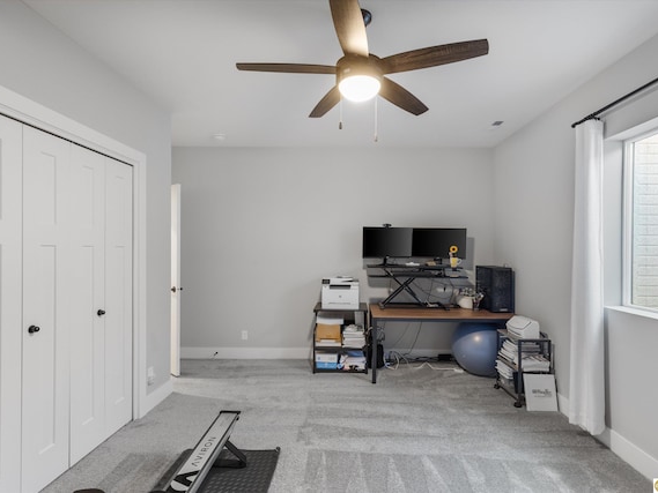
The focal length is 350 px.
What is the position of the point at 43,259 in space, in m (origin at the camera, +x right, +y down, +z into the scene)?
(-1.56, 0.07, 1.98)

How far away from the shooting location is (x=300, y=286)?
14.0ft

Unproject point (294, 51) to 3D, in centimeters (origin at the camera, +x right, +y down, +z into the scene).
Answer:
(-21, -120, 216)

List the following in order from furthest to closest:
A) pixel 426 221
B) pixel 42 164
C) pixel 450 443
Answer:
1. pixel 426 221
2. pixel 450 443
3. pixel 42 164

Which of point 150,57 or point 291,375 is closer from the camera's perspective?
point 150,57

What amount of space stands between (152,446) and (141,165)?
2.04m

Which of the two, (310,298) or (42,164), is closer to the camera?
(42,164)

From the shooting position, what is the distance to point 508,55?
2.15 metres

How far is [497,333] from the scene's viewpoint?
3.52 metres

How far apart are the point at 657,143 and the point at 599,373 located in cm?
149

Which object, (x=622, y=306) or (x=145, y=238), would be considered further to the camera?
(x=145, y=238)

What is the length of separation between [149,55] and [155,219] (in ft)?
4.23

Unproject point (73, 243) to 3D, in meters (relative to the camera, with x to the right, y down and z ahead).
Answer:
(-1.55, -0.02, 2.19)

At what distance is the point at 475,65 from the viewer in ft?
7.45

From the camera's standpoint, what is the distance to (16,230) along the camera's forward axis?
1812 millimetres

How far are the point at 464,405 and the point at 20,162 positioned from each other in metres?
3.43

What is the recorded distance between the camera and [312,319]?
4269mm

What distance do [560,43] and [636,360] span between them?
76.2 inches

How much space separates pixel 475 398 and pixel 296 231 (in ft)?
8.46

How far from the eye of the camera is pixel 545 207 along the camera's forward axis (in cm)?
306

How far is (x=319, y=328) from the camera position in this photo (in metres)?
3.85

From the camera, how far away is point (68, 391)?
215cm

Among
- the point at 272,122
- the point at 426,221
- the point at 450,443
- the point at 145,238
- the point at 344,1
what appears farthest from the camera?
the point at 426,221
